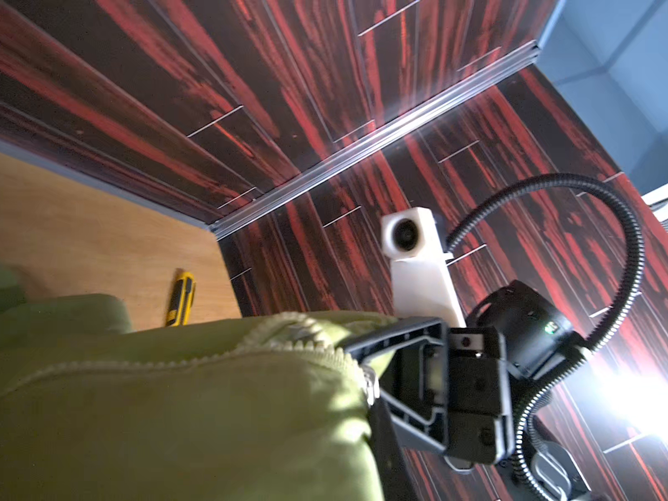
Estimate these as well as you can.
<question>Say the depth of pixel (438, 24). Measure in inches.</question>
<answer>about 19.9 inches</answer>
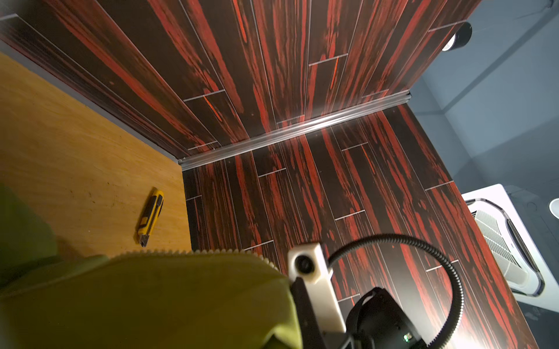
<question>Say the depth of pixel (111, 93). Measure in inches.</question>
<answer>about 16.9 inches</answer>
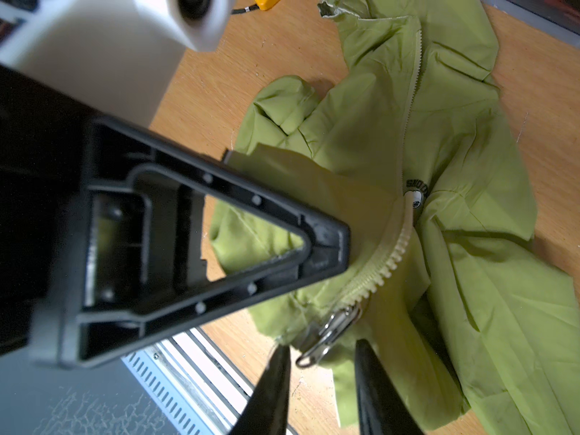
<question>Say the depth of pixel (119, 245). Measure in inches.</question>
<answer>about 2.9 inches</answer>
